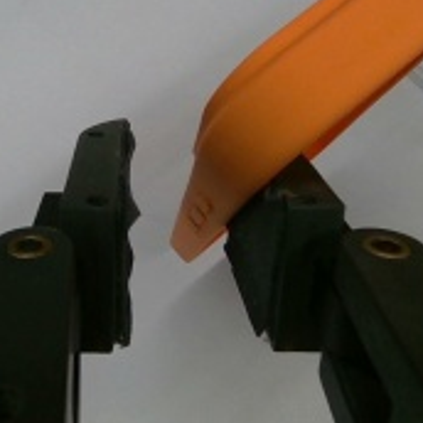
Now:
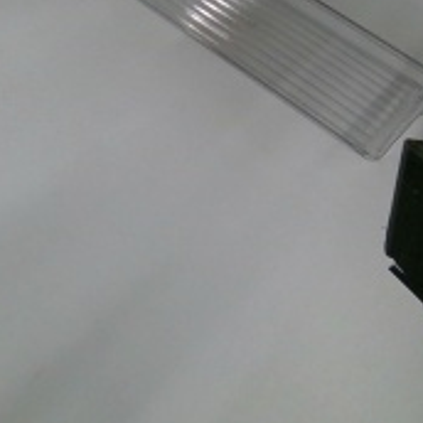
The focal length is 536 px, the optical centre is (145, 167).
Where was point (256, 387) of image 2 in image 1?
[274, 406]
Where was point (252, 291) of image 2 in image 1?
hidden
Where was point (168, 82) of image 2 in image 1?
[239, 25]
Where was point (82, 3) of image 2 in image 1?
out of view
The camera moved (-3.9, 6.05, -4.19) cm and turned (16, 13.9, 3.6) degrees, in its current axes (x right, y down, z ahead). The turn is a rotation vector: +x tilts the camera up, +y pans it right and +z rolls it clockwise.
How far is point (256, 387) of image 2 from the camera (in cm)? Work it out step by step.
Same point in image 1: (274, 406)
Lens distortion: small
With the camera's turn undone = (274, 406) rotated by (-16, -13.9, -3.6) degrees = (174, 598)
Shift in y = 598 − 387 = 211 px
Pixels from centre = 598 − 167 = 431 px
Depth = (focal length × move down − pixels from centre × move ahead) ÷ shift = (536 × 6.05 − 431 × (-4.19)) ÷ 211 = (3242.8 − (-1805.89)) ÷ 211 = 5048.69 ÷ 211 = 23.9 cm
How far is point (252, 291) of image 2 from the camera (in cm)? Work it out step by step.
Same point in image 1: hidden, so can't triangulate
Depth by eye ≈ 26.7 cm
